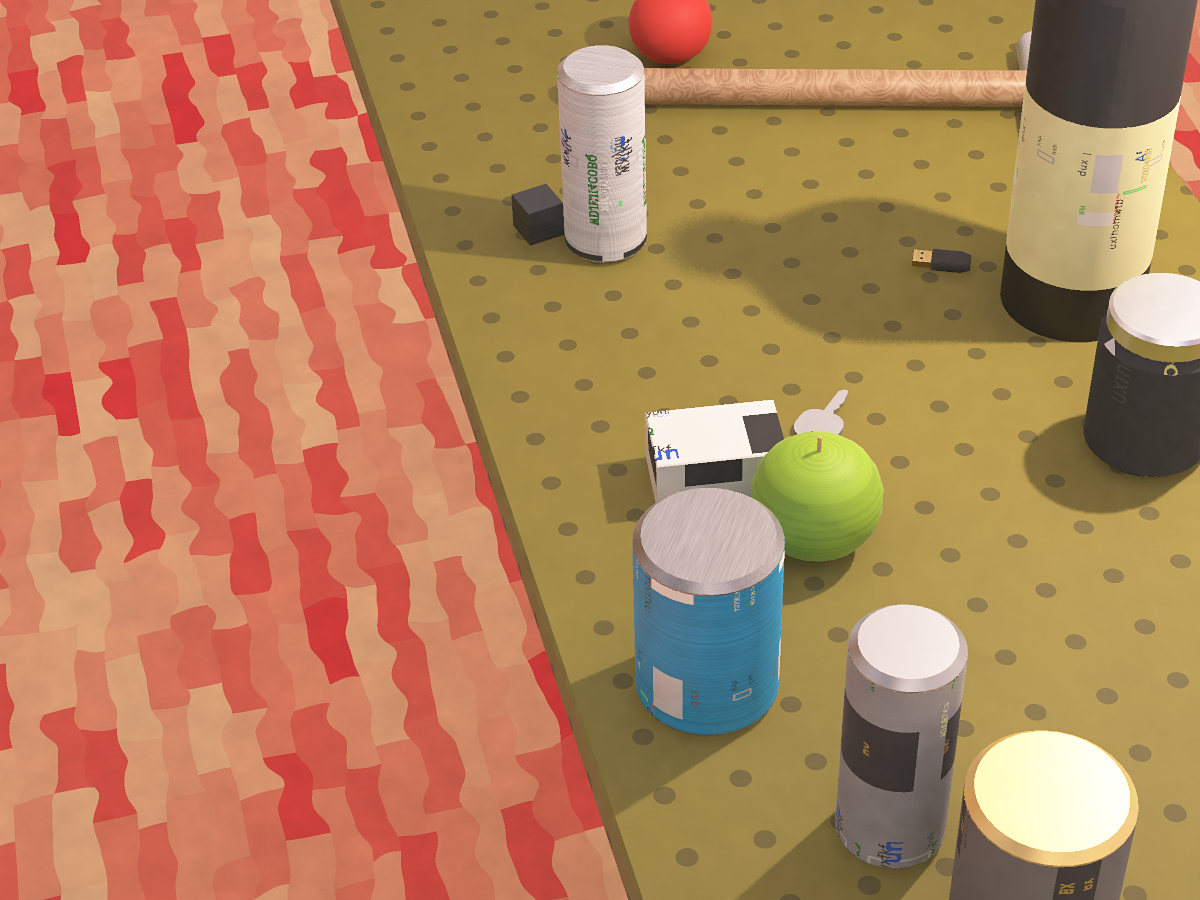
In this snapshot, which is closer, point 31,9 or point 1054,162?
point 1054,162

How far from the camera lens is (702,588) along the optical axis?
1.041 metres

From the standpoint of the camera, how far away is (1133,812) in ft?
3.069

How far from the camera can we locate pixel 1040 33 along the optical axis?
1.229 meters

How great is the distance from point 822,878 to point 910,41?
75.3 cm

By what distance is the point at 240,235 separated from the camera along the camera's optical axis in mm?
2829

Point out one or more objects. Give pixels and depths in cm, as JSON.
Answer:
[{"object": "USB stick", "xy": [942, 260], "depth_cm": 138.8}, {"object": "key", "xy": [823, 417], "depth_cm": 128.7}]

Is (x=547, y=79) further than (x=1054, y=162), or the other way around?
(x=547, y=79)

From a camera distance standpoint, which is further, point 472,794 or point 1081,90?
point 472,794

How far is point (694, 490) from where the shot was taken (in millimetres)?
1088

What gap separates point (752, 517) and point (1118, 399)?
0.861 feet

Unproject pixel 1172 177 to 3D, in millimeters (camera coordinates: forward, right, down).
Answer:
(1462, 381, -181)

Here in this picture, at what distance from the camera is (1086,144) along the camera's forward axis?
4.079 feet

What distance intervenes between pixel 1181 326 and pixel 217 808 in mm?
1241

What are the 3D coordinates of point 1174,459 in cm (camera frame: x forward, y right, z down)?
(123.1, 32.2, 0.5)

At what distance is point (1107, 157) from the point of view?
1246 mm

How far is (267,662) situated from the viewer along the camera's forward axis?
2275 millimetres

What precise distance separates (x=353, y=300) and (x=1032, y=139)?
1.554 meters
